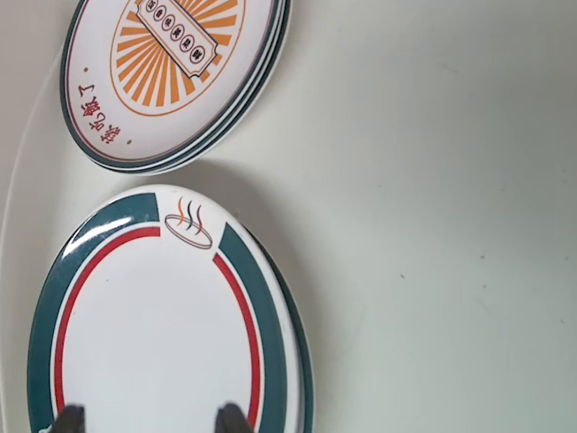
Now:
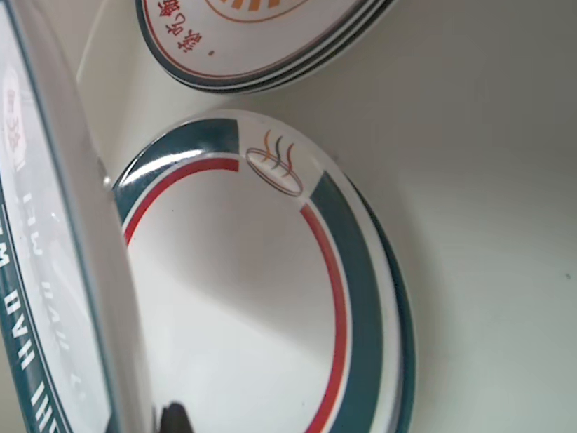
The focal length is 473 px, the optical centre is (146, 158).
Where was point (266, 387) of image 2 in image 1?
[202, 419]
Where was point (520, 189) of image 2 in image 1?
[362, 217]
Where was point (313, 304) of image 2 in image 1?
[231, 336]
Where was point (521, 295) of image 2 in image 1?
[375, 295]
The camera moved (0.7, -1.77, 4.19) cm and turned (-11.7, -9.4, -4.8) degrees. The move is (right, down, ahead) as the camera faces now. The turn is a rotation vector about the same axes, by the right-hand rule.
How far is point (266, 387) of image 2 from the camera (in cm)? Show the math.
In image 1: (202, 419)
Lens distortion: small, but non-square pixels can throw off triangulation
Estimated depth: about 20.8 cm
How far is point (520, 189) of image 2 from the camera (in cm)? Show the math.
In image 1: (362, 217)
Lens distortion: small
Without the rotation = (362, 217) rotated by (11.7, 9.4, 4.8) degrees = (460, 144)
Parallax in x = 460 - 520 = -60 px
Pixels from centre = 460 - 146 = 314 px
Depth = (focal length * move right - pixels from centre * move ahead) / parallax = (473 * 0.7 - 314 * 4.19) / (-60) = (331.1 - 1315.66) / (-60) = -984.56 / (-60) = 16.4 cm
